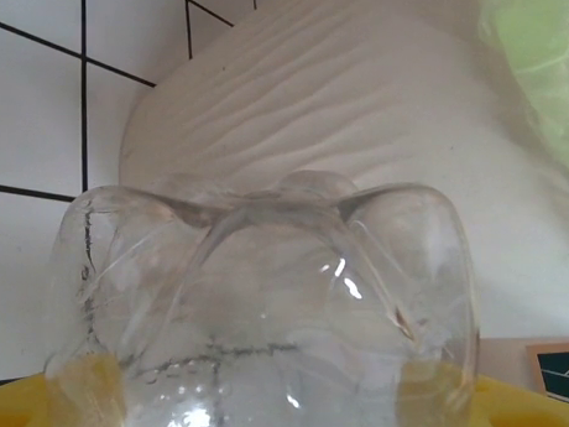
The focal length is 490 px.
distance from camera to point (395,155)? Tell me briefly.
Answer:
About 7.6 inches from the camera.
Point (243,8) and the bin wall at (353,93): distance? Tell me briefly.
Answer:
Roughly 13.1 inches in a straight line.
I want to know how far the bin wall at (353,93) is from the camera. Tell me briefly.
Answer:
7.9 inches or so.
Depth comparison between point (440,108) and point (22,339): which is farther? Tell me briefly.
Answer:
Point (22,339), by depth.
